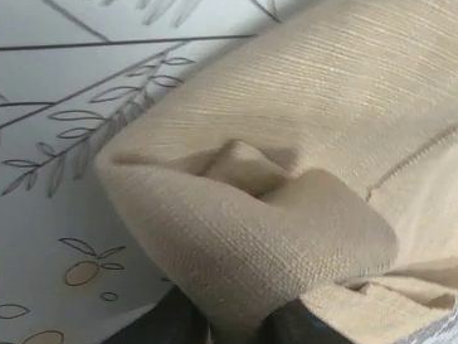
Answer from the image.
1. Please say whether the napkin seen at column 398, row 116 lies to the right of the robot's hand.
yes
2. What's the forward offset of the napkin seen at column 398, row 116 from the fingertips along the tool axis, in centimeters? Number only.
4.4
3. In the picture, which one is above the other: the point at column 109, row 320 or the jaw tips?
the jaw tips
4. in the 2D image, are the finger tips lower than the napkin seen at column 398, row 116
yes
